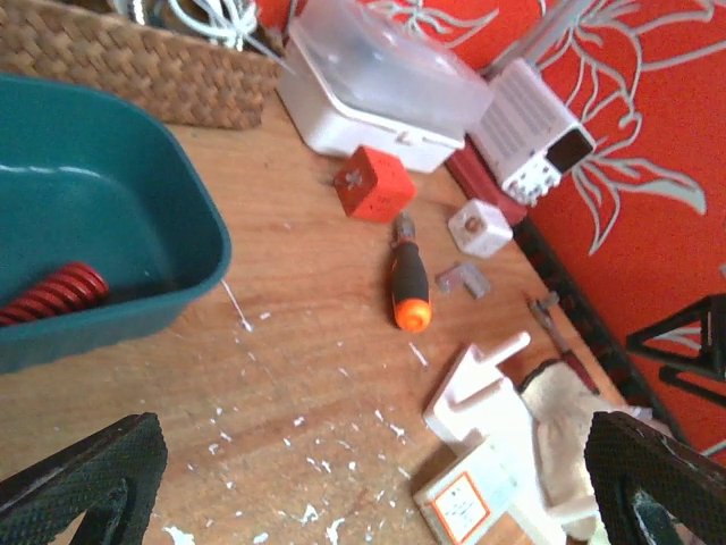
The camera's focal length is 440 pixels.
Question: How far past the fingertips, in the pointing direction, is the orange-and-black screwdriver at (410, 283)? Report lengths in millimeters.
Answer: 312 mm

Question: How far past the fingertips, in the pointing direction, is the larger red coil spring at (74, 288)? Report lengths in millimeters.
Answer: 138 mm

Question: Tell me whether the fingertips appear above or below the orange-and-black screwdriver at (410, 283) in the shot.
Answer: below

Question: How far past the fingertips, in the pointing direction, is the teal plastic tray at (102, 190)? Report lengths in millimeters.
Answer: 236 mm

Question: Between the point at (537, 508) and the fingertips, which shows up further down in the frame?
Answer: the point at (537, 508)

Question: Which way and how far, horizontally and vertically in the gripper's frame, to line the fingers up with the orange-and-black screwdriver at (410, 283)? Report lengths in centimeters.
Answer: right 3.4 cm, then down 11.7 cm

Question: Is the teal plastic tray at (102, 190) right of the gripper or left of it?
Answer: left

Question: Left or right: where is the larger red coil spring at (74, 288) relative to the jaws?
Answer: left

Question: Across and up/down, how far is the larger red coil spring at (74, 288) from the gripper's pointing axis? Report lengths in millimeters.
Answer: left 163 mm, then down 36 mm

